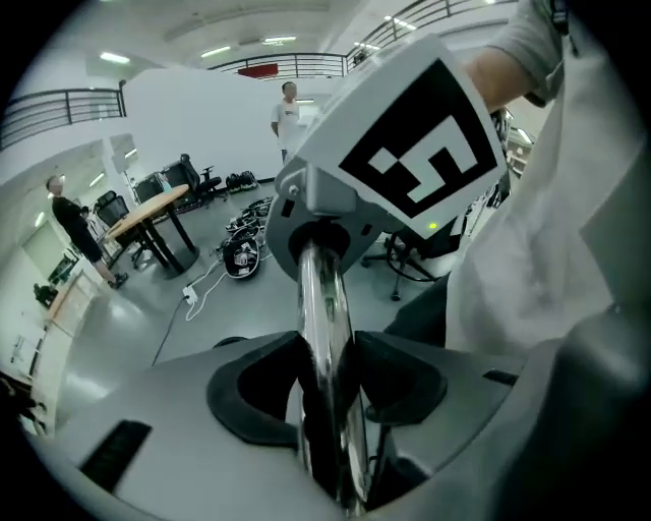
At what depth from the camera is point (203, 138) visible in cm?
234.3

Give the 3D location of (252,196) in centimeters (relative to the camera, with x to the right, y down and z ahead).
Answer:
(-147.7, -122.6, 284.8)

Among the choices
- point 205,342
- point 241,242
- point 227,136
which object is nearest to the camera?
point 205,342

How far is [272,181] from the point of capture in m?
3.539

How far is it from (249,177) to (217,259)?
249.7 centimetres

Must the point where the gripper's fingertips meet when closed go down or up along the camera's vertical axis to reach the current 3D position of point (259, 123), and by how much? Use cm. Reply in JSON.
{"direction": "up", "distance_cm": 303.1}

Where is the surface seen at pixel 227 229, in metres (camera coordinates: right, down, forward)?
(-1.236, -0.349, 1.737)

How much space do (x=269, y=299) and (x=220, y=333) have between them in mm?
436

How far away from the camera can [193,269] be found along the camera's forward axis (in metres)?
1.369

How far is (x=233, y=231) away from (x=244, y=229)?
0.153m

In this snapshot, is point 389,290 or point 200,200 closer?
point 389,290

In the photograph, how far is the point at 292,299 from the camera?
1.120 meters

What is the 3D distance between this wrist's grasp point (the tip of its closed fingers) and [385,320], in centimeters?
102.1

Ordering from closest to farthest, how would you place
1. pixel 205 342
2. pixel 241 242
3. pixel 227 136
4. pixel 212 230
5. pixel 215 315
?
pixel 205 342, pixel 215 315, pixel 241 242, pixel 212 230, pixel 227 136

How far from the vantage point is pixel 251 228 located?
173.9 centimetres

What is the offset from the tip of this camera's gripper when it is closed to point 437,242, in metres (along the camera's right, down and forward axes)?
(0.615, -0.133, 0.633)

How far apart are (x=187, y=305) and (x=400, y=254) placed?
186.6 cm

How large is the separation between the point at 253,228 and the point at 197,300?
3.292 feet

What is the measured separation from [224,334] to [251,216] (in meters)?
1.443

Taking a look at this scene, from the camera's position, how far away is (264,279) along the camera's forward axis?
1269 millimetres

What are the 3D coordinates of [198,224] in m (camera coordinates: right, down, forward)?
(-2.135, -0.553, 2.142)

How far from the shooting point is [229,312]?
102.3 centimetres

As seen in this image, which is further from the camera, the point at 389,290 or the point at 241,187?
the point at 241,187

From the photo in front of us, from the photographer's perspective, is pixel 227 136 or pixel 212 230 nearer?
pixel 212 230

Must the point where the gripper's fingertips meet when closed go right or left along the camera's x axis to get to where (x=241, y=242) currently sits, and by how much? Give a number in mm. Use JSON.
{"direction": "left", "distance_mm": 837}

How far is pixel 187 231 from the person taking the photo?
200.6 cm

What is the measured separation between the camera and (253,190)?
124.36 inches
